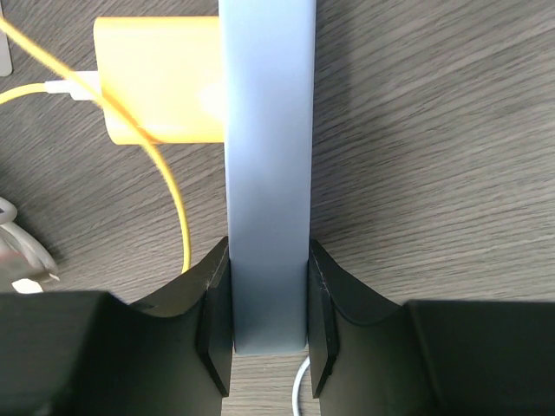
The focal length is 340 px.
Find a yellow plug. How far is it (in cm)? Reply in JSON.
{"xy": [159, 62], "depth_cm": 10.9}
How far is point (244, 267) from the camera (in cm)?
11.3
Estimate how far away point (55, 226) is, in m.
0.233
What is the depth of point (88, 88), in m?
0.115
